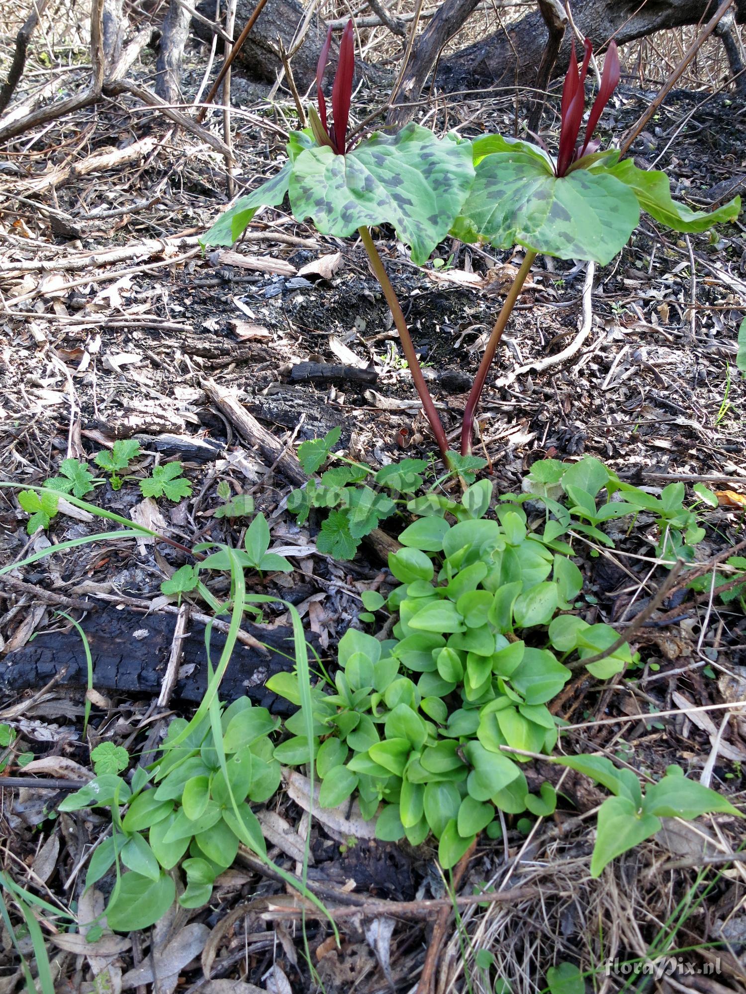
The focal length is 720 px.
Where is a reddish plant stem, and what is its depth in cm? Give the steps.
Location: (406, 342)
Edge pixels: (364, 228), (447, 465)
Span in pixels = √((447 − 364)² + (465 − 228)²) = 251 px
Actual span ≈ 20.5 cm
Depth = focal length × actual span ÷ span in pixels = 720 × 20.5 ÷ 251 = 58.8 cm
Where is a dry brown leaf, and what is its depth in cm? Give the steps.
Location: (329, 817)
Edge pixels: (282, 773), (373, 838)
Span in pixels = √((373 − 282)² + (838 − 773)²) = 112 px
Actual span ≈ 7.1 cm
Depth = focal length × actual span ÷ span in pixels = 720 × 7.1 ÷ 112 = 45.6 cm
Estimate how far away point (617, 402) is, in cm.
74.0
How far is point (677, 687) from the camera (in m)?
0.498
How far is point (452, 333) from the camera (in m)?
0.797
